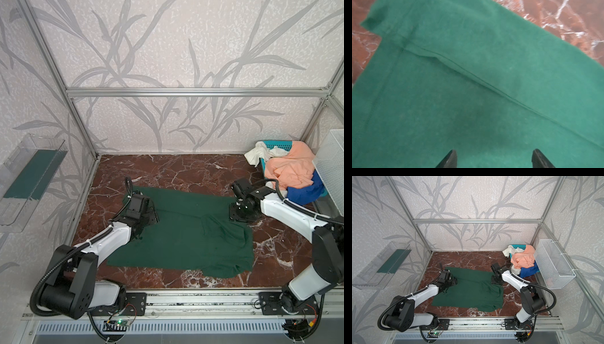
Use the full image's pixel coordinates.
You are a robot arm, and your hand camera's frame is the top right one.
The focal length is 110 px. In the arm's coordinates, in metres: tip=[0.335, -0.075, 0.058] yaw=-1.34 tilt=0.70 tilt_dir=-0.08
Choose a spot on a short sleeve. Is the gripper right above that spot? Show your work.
Short sleeve: pixel (369, 21)
Where the gripper would land: (483, 143)
Gap right in the picture: about -0.135 m
Gap up in the picture: about 0.133 m
Picture right, in the arm's axes = (cos(yaw), sin(yaw)) = (cos(-1.34), sin(-1.34)) = (0.229, -0.973)
Picture up, in the arm's axes = (-sin(yaw), cos(yaw)) = (0.973, 0.229)
Move = gap right * picture right + gap up * picture up = -0.135 * (0.229, -0.973) + 0.133 * (0.973, 0.229) = (0.098, 0.162) m
New position = tip + move = (0.335, -0.075) + (0.098, 0.162) = (0.433, 0.087) m
Length of the move = sqrt(0.098^2 + 0.162^2) = 0.189 m
Lined up (within 0.02 m)? 0.189 >= 0.02, so no
